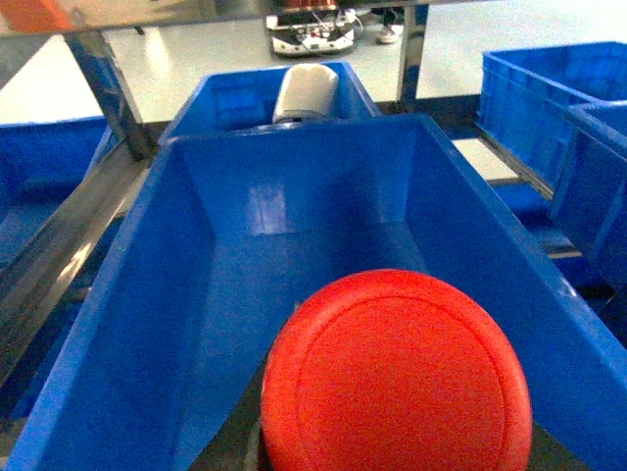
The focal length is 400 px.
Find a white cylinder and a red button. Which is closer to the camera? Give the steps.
White cylinder: at (306, 90), depth ≈ 83.7 cm
Red button: at (397, 377), depth ≈ 6.2 cm
Comparison: 6.2 < 83.7
Answer: red button
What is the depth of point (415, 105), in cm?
98.9
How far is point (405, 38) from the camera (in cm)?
86.0
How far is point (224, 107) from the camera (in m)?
0.937
